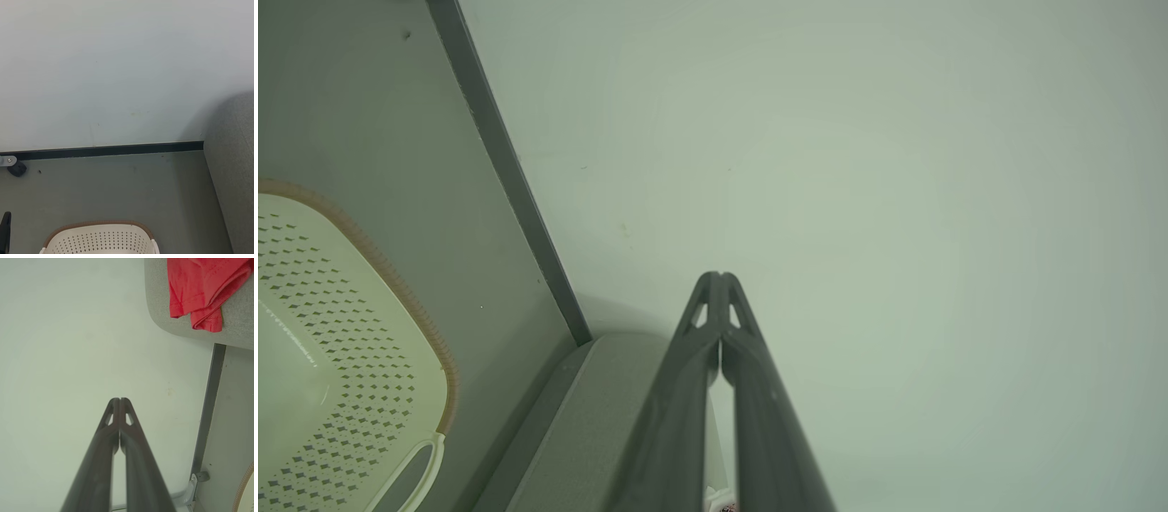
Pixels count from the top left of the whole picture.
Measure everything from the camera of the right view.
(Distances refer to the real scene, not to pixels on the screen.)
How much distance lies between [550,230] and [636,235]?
171mm

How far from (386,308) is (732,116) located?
0.48 m

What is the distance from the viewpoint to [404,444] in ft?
1.15

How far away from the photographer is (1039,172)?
18.51 inches

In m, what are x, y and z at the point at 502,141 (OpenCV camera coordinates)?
(-0.359, -0.218, 0.578)

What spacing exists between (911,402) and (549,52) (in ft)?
3.06

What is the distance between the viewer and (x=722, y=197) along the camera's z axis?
60.5 centimetres

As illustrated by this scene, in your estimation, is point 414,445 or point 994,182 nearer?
point 414,445

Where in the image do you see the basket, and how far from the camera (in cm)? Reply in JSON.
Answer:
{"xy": [366, 341], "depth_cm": 32.9}

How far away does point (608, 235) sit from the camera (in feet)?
2.14

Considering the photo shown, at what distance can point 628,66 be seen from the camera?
0.51 metres

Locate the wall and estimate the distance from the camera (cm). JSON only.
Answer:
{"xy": [898, 212], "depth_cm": 54.4}

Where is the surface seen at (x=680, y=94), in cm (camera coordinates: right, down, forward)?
(-5.2, -26.8, 52.7)

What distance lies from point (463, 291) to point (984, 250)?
845mm

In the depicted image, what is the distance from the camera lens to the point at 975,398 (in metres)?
0.71

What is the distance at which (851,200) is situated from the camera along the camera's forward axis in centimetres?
56.0

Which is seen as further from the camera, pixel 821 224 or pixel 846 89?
pixel 821 224

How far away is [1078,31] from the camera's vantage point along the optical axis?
0.38m

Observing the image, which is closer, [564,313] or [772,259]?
[772,259]
